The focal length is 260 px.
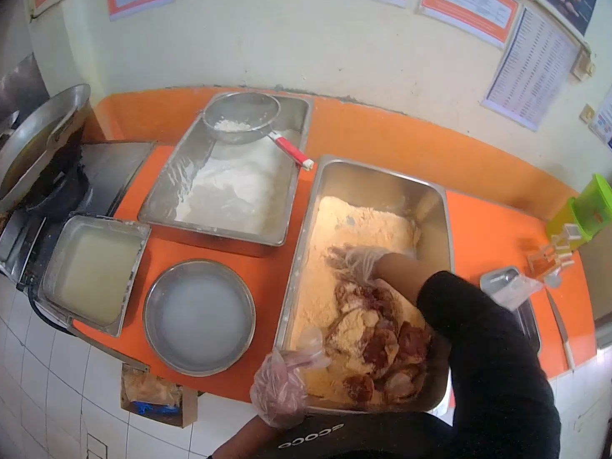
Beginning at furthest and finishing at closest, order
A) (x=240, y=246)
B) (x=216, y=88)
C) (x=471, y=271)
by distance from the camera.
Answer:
(x=216, y=88) → (x=471, y=271) → (x=240, y=246)

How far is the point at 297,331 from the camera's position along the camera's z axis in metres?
0.497

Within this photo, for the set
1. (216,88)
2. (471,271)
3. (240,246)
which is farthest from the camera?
(216,88)

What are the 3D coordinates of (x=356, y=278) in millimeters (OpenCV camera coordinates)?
(102, 100, 504)

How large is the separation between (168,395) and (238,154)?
105.2 cm

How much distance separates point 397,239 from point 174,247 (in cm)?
55.9

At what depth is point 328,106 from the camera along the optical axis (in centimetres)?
78.8

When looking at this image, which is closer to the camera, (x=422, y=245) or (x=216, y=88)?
(x=422, y=245)

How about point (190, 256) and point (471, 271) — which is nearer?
point (190, 256)

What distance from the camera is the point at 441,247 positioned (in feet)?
1.724

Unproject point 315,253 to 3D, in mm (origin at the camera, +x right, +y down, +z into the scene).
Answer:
(23, 56, 595)

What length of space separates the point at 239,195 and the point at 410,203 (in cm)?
45.4

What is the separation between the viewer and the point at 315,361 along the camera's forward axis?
11.95 inches

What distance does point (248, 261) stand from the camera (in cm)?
55.0

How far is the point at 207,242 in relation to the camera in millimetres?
563

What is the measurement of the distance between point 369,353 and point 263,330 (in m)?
0.240

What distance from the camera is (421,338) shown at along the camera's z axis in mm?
449

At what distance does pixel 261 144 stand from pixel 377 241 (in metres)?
0.500

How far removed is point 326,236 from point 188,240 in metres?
0.337

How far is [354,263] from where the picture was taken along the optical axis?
50.9 centimetres

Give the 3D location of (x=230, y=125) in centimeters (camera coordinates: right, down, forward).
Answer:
(-23.6, -32.3, 72.7)

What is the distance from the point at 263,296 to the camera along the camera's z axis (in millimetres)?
537
